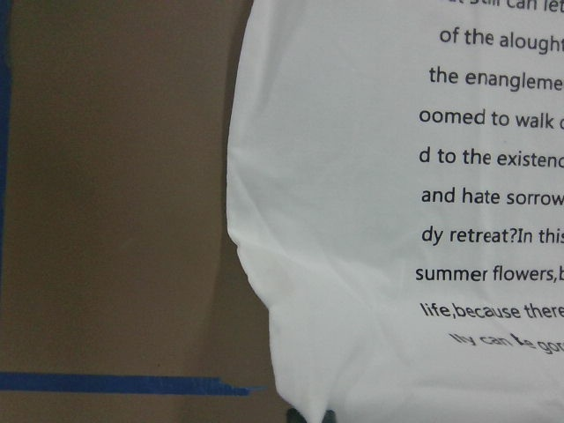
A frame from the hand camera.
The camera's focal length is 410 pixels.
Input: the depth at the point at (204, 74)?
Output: 0.216 m.
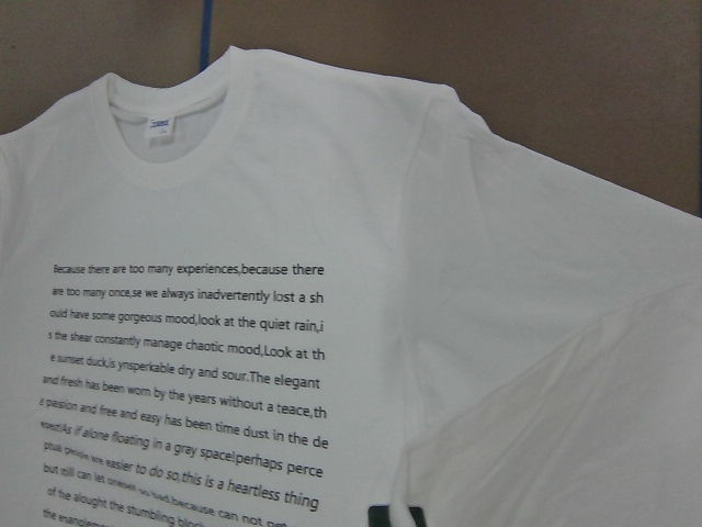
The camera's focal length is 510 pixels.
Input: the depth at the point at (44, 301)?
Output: 0.525 m.
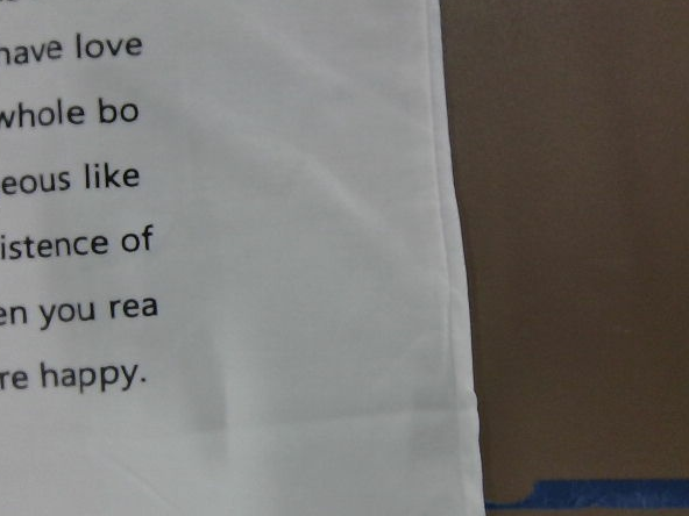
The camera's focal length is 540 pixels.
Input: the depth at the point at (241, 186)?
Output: 0.185 m.
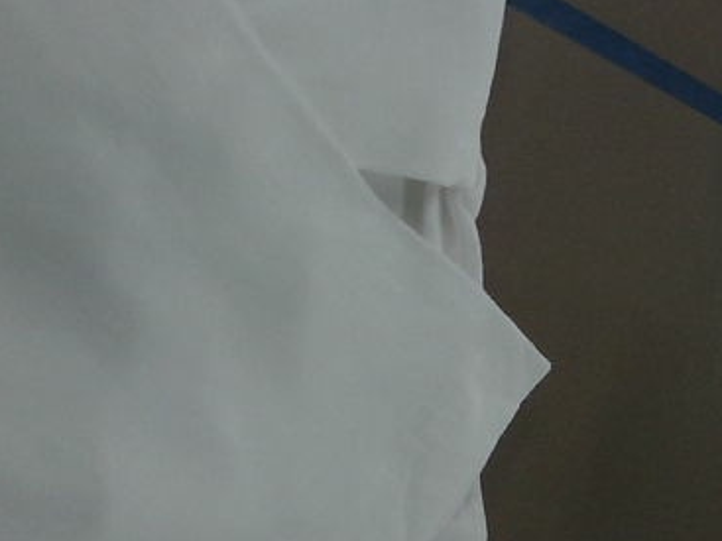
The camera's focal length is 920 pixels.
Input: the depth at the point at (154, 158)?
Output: 0.200 m.
